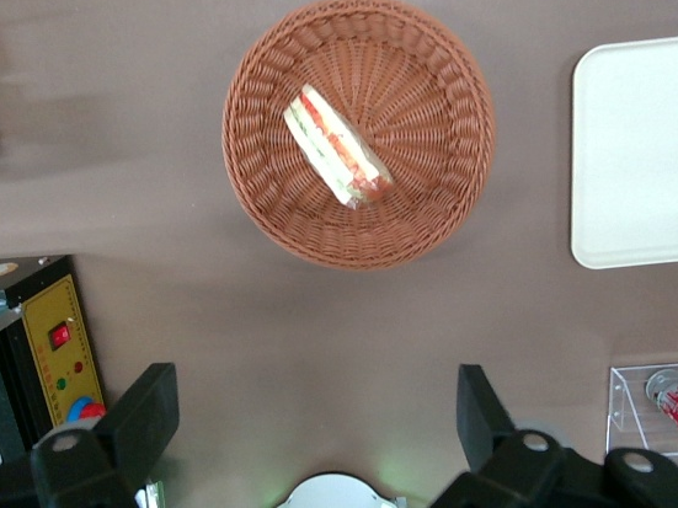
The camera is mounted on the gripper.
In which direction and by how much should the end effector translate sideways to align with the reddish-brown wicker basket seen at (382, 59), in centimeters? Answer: Approximately 4.3 centimeters right.
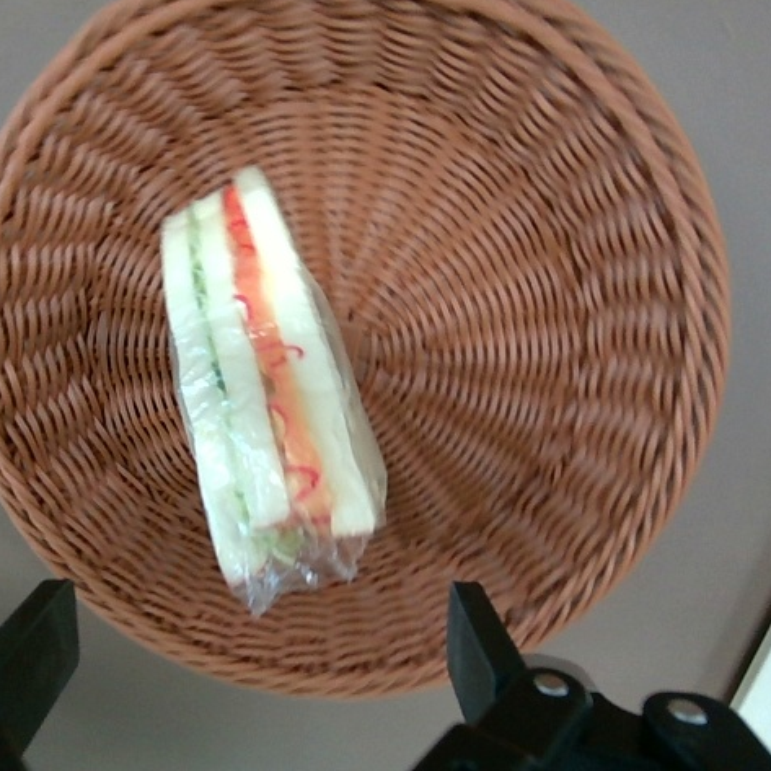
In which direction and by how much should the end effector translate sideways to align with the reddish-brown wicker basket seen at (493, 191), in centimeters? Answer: Approximately 8.7 centimeters right.
